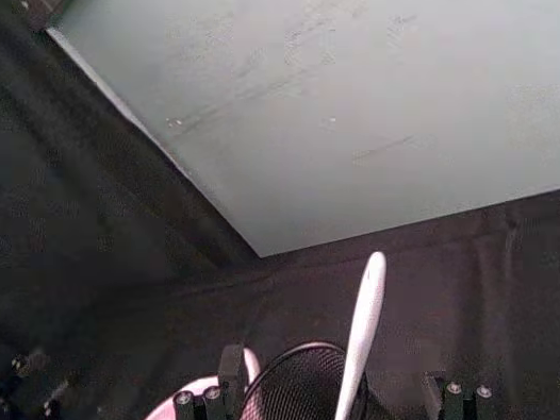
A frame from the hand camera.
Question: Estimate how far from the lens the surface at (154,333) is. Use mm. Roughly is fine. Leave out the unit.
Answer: 639

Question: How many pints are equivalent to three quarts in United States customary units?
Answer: Six pints

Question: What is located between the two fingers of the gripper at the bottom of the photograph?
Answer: A black mesh container is located between the gripper's fingers.

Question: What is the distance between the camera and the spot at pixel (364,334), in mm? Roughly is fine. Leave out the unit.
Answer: 188

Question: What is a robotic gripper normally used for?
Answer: It is normally used for grasping and moving objects.

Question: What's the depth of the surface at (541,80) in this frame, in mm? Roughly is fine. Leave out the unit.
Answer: 588

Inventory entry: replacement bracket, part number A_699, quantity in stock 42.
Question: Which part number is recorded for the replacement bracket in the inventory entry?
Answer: A_699

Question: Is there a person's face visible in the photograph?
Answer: No, there is not.

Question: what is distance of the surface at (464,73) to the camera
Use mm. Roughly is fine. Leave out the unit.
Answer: 623

